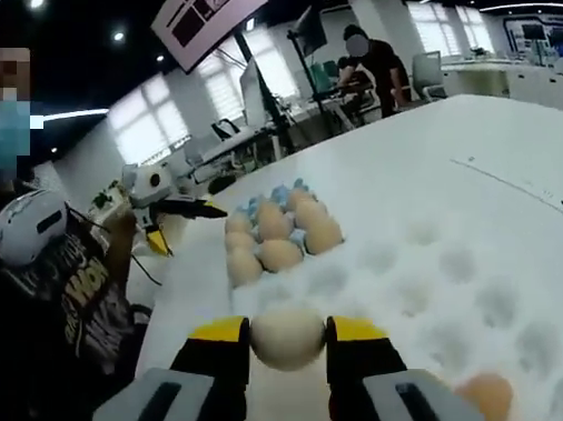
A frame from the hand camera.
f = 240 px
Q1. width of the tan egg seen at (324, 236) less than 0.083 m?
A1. Yes.

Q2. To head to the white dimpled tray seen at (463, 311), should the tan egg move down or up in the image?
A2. Down.

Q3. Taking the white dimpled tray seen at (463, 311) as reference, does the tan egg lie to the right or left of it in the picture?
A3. Left.

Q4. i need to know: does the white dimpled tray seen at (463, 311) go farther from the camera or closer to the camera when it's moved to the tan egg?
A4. Farther.

